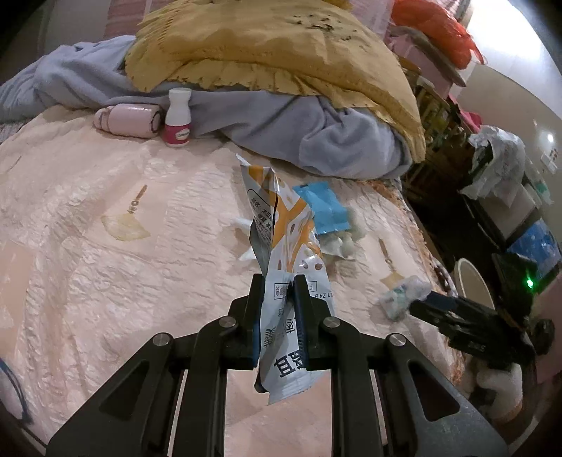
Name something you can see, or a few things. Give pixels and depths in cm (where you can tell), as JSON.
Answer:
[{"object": "pink bedspread", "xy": [105, 218], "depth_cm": 21.3}, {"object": "orange-and-white snack bag", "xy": [285, 232]}, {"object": "white bin", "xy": [471, 285]}, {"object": "pink roll", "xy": [126, 120], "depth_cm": 29.4}]

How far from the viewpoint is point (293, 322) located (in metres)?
0.113

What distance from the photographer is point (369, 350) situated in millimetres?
63

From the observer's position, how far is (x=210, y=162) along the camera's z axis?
327mm

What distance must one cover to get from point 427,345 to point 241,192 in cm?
35.2

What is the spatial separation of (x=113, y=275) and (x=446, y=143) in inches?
57.23

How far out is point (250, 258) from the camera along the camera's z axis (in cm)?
25.5

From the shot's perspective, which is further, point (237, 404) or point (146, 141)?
point (146, 141)

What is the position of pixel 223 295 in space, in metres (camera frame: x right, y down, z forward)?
(-0.057, 0.068, 0.214)

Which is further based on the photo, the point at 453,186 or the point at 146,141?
the point at 453,186

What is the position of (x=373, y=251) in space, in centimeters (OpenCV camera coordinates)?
(15.0, 3.5, 31.6)

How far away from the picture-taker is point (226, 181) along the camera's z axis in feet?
1.049

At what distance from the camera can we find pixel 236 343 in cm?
6.9

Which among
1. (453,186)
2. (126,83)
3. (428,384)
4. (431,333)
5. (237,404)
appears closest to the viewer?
(428,384)

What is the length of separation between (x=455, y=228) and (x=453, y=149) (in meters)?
0.603

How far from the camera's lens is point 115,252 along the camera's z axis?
19.6 cm

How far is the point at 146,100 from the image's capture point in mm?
300

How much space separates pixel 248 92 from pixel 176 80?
0.475 feet
